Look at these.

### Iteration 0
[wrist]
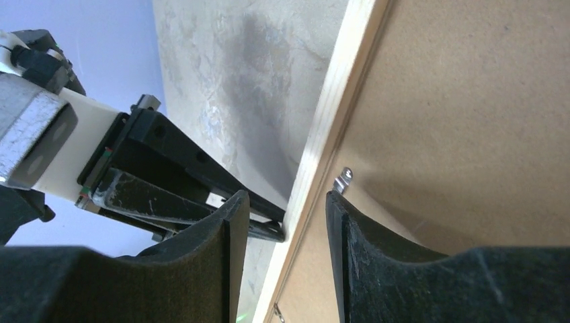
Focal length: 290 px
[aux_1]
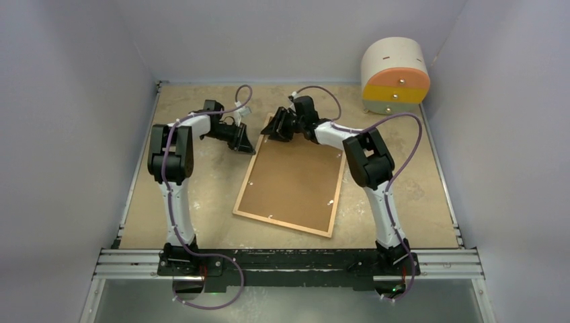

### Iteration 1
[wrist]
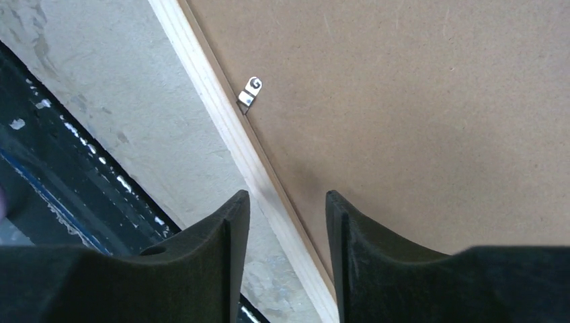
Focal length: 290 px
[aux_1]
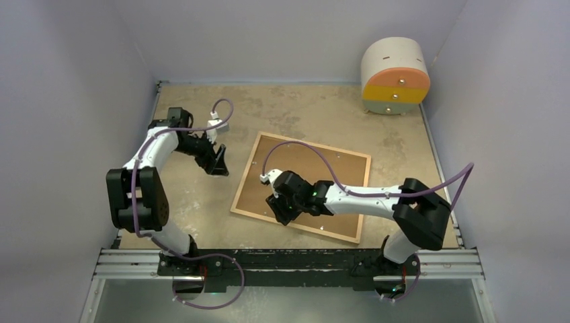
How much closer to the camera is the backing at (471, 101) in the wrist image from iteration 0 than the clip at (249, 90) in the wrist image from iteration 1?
5.6 centimeters
